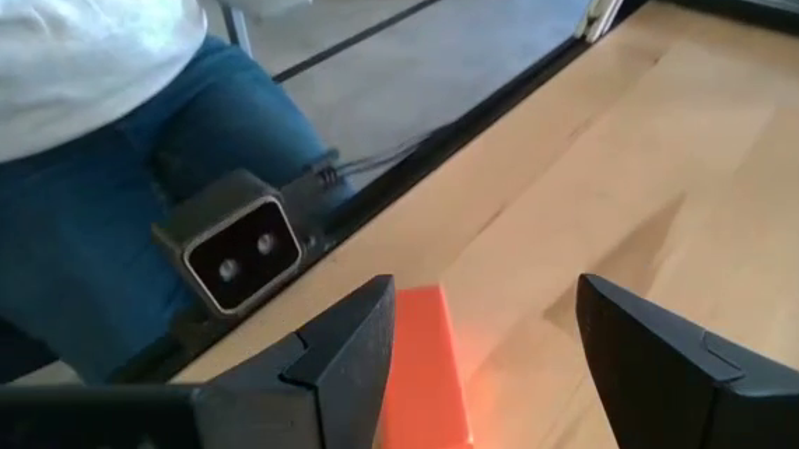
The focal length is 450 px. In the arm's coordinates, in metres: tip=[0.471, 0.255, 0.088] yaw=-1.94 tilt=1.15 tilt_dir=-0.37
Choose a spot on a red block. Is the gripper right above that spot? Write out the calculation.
Red block: at (426, 432)
Where the gripper would land: (478, 430)
Offset right in the image ≈ -0.018 m
Offset up in the image ≈ -0.011 m
Image right, in the arm's axes = (cos(yaw), sin(yaw)) = (cos(-1.94), sin(-1.94)) = (-0.361, -0.933)
Image up, in the arm's axes = (-sin(yaw), cos(yaw)) = (0.933, -0.361)
Move = offset right × image right + offset up × image up = -0.018 × (-0.361, -0.933) + (-0.011) × (0.933, -0.361) = (-0.004, 0.021) m
New position = tip + move = (0.471, 0.255) + (-0.004, 0.021) = (0.467, 0.276) m
Length of the move = √((-0.004)² + 0.021²) = 0.021 m
Lined up (within 0.02 m)? 0.021 ≥ 0.02, so no
